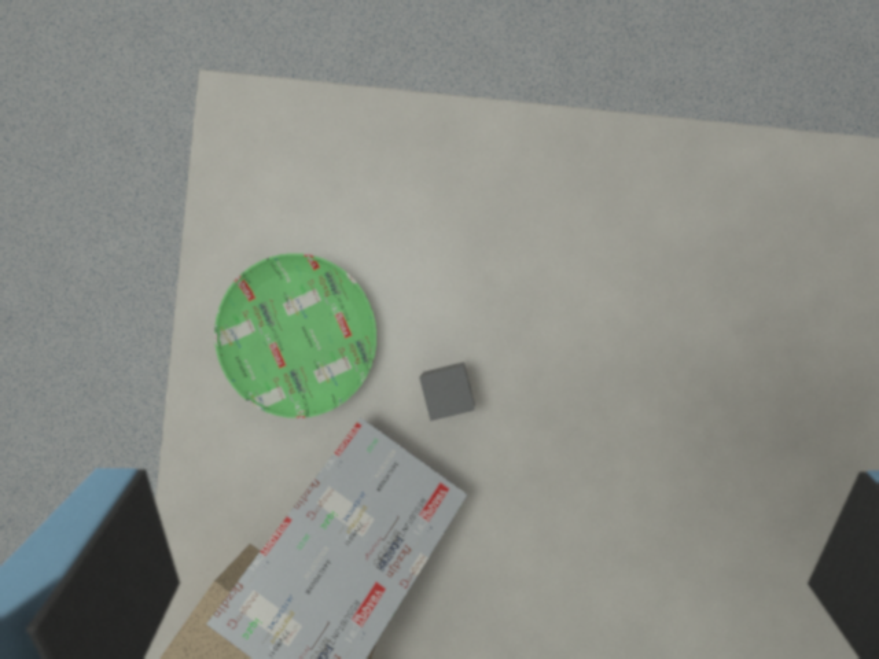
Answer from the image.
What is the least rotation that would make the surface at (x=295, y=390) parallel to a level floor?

about 0°

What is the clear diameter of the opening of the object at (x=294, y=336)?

about 5 in

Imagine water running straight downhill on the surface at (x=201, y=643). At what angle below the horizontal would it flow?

about 0°

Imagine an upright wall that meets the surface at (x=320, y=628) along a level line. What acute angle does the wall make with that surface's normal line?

about 25°

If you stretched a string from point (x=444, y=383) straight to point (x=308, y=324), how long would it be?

about 5 in

